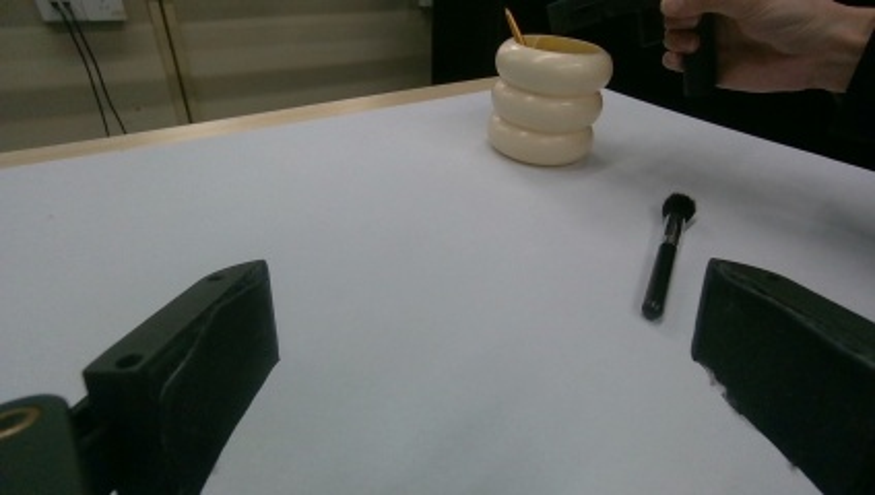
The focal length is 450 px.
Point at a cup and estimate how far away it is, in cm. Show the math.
Position in the image: (552, 97)
Endpoints: (496, 83), (599, 113)
Size in pixels = sqrt((599 - 496)^2 + (113 - 83)^2) = 107 px
Physical size: about 9.6 cm
Distance from the camera = focal length * physical size / size in pixels = 450 * 9.6 / 107 = 40.4 cm
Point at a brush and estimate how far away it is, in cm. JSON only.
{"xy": [667, 252], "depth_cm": 29.4}
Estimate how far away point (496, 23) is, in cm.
128.7
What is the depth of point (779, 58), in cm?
33.6
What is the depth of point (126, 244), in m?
0.278
